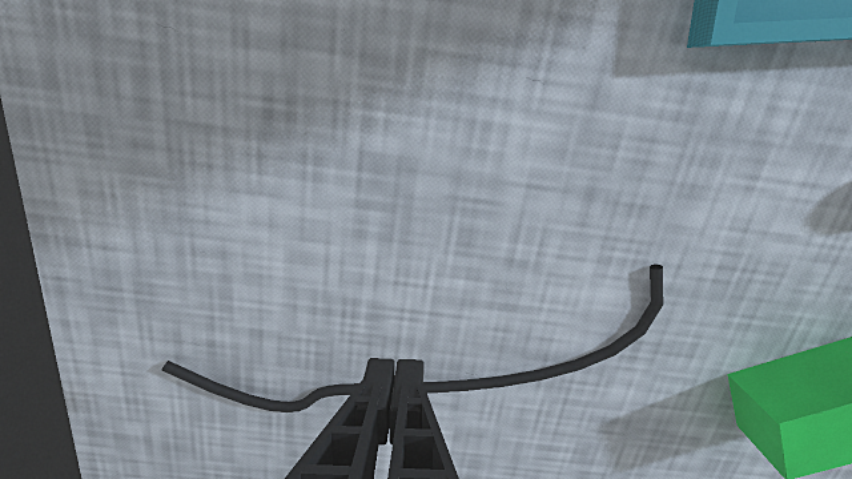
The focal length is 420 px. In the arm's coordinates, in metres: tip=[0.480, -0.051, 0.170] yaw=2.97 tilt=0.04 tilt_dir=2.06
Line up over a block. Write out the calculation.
Block: pixel (799, 409)
Where the gripper would land: (407, 260)
Error right in the picture ≈ 0.186 m
Error up in the picture ≈ -0.058 m
Picture right, in the arm's axes = (cos(yaw), sin(yaw)) = (cos(2.97), sin(2.97)) = (-0.985, 0.171)
Picture up, in the arm's axes = (-sin(yaw), cos(yaw)) = (-0.171, -0.985)
Move = error right · picture right + error up · picture up = 0.186 · (-0.985, 0.171) + (-0.058) · (-0.171, -0.985) = (-0.173, 0.089) m
New position = tip + move = (0.480, -0.051) + (-0.173, 0.089) = (0.307, 0.038) m
Distance to move = √((-0.173)² + 0.089²) = 0.195 m
Already lined up (within 0.02 m)? 0.195 ≥ 0.02, so no
